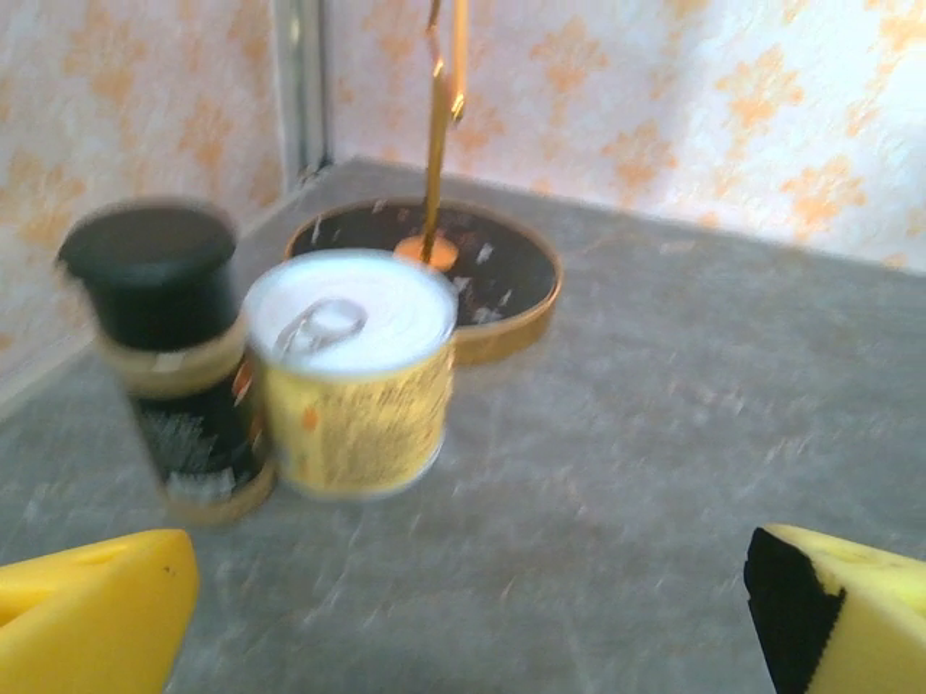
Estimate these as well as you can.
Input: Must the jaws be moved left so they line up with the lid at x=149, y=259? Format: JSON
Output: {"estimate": true}
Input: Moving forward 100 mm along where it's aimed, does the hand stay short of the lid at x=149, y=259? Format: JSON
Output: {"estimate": false}
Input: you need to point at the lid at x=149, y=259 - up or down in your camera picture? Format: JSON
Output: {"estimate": "up"}
